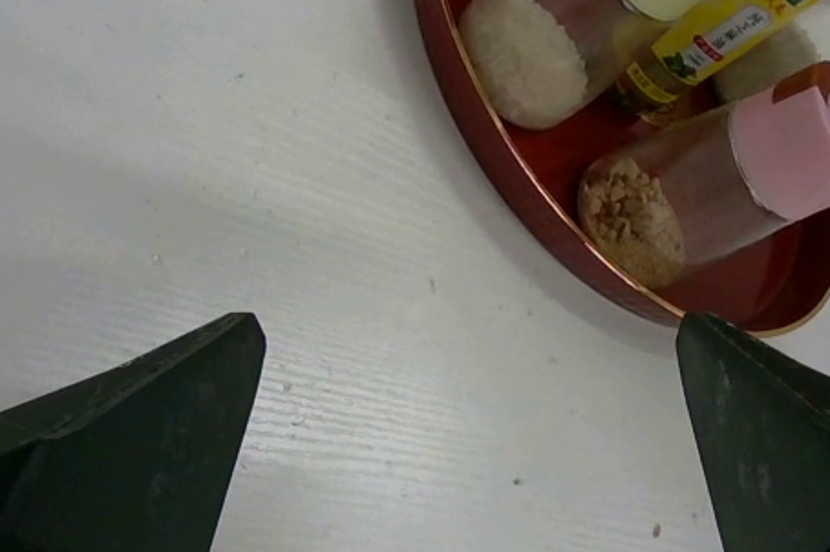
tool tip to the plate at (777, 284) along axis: 0.15 meters
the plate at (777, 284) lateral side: right
